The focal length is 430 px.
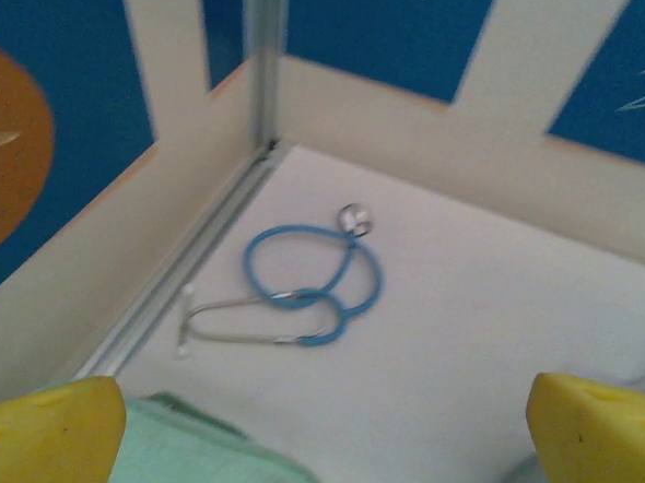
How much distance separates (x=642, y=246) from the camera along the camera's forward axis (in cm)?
62.1

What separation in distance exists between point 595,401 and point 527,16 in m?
0.52

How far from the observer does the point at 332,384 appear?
17.38 inches

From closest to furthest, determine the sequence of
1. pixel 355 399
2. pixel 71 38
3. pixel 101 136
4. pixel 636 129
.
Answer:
1. pixel 71 38
2. pixel 101 136
3. pixel 355 399
4. pixel 636 129

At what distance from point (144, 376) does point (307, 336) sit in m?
0.17

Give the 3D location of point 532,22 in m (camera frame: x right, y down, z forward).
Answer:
(0.235, -0.244, 0.475)

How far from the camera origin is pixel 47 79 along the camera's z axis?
0.983 feet

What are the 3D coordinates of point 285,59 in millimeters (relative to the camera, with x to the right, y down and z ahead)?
(-53, -262, 613)

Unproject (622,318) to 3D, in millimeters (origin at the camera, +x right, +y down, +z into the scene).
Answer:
(377, 97, 540)

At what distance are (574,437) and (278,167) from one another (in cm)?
59.4

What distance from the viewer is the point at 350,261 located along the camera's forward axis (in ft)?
1.78

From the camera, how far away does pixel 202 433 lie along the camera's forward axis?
317 mm

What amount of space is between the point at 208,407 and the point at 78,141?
266mm

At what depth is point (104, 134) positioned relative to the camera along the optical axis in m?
0.38

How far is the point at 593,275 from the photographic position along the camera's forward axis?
581mm

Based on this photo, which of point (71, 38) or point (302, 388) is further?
point (302, 388)

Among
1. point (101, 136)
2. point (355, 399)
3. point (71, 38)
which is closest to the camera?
point (71, 38)

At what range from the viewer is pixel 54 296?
0.39m

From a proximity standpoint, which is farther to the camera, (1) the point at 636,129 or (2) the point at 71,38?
(1) the point at 636,129

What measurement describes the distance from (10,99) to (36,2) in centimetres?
6.5

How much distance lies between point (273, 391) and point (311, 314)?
0.10 m

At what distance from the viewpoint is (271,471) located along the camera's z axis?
0.30 meters

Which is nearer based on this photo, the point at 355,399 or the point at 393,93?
the point at 355,399
